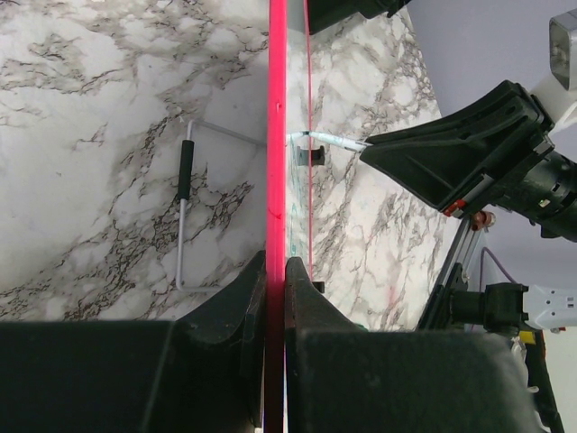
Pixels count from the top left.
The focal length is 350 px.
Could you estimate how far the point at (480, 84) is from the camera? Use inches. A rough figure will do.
Roughly 28 inches from the viewpoint.
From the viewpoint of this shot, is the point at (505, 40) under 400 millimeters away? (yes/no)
No
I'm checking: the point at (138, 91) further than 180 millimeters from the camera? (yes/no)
Yes
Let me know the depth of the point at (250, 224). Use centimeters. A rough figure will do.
I'd say 36 centimeters.
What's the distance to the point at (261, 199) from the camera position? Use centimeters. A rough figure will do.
Somewhere near 37 centimeters.
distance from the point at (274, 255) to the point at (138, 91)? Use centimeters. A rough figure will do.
My estimate is 24 centimeters.
